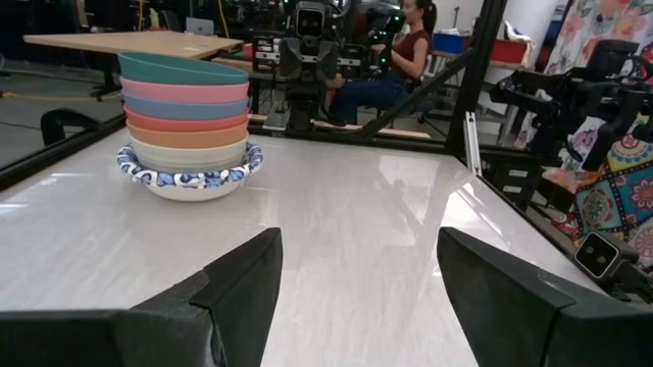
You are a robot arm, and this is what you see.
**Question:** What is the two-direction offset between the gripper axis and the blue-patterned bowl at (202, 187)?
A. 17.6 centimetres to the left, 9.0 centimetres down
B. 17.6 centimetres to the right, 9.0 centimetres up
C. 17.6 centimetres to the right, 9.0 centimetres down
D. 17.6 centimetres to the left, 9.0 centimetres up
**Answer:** A

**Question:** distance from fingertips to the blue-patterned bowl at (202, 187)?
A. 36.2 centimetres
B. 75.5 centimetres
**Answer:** A

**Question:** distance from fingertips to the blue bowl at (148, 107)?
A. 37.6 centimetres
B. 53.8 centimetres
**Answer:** A

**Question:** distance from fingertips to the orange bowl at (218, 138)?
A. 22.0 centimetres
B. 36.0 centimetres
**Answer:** B

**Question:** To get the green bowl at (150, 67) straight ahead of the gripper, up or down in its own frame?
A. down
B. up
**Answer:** B

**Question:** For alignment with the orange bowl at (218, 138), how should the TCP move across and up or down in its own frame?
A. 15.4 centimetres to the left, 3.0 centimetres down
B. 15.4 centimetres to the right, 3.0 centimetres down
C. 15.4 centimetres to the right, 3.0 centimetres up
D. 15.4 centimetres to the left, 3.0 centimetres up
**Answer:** A

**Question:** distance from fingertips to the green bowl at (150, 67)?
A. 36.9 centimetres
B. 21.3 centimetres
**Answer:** A

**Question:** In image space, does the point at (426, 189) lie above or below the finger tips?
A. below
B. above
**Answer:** B

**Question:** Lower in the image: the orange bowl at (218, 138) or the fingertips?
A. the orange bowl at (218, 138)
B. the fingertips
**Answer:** B

